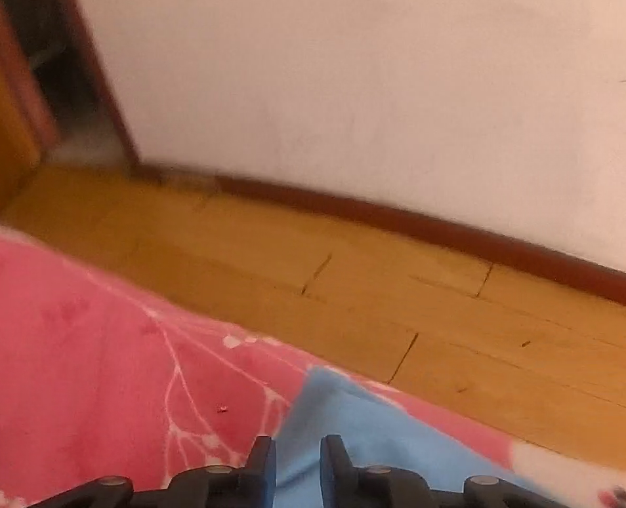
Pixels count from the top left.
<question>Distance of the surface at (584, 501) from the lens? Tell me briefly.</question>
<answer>Roughly 19.8 cm from the viewpoint.</answer>
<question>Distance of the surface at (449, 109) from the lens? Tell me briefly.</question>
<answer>Roughly 86.7 cm from the viewpoint.</answer>
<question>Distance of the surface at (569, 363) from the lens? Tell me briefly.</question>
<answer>Roughly 82.5 cm from the viewpoint.</answer>
